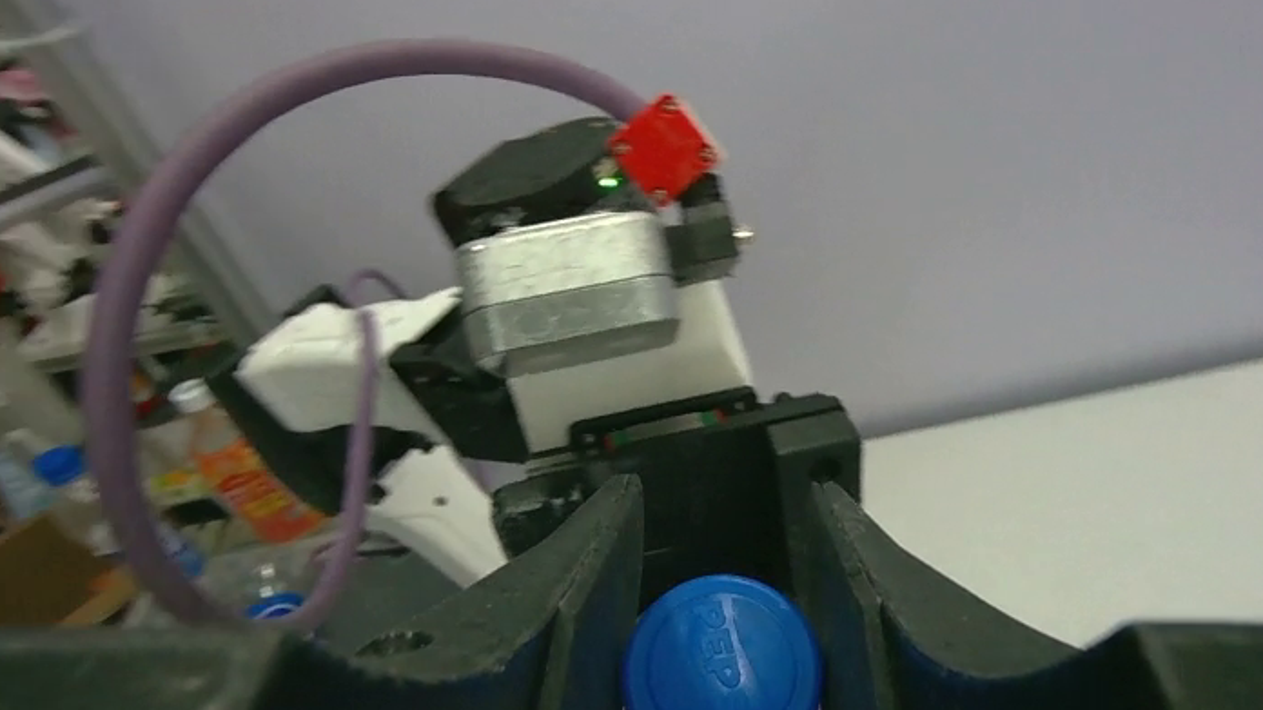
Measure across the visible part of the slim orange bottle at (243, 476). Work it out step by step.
Physical size ≈ 19.3 cm
Edge pixels: (171, 395), (298, 538)
Size in the image = sqrt((298 - 171)^2 + (538 - 395)^2) = 191 px
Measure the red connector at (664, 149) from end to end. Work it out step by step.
Physical size ≈ 1.8 cm
Edge pixels: (636, 114), (691, 184)
Size in the image = sqrt((691 - 636)^2 + (184 - 114)^2) = 89 px
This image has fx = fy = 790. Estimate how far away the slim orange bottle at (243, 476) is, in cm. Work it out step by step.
Depth = focal length * physical size / size in the image = 790 * 19.3 / 191 = 79.8 cm
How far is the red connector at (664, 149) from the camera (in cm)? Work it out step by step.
Depth = focal length * physical size / size in the image = 790 * 1.8 / 89 = 16.0 cm
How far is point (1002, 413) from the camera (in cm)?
86.5
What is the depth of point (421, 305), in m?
0.37
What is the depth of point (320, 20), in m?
0.52
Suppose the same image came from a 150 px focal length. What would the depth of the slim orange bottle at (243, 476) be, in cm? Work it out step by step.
Depth = focal length * physical size / size in the image = 150 * 19.3 / 191 = 15.2 cm
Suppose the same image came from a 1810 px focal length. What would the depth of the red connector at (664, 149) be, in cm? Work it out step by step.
Depth = focal length * physical size / size in the image = 1810 * 1.8 / 89 = 36.6 cm
